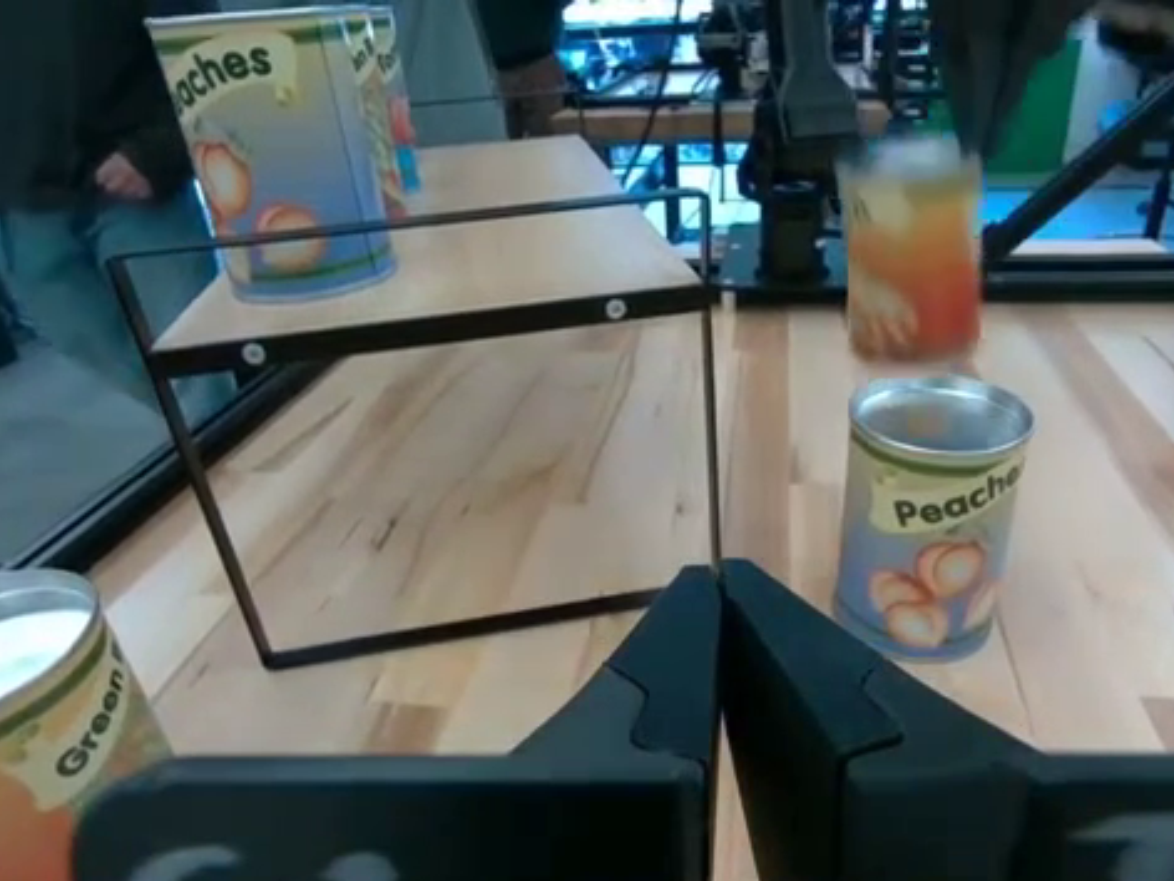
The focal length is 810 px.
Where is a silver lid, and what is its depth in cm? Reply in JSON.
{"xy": [946, 421], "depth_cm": 31.3}
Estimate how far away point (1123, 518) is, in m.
0.405
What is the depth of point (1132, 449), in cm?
46.1
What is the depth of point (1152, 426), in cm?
48.2
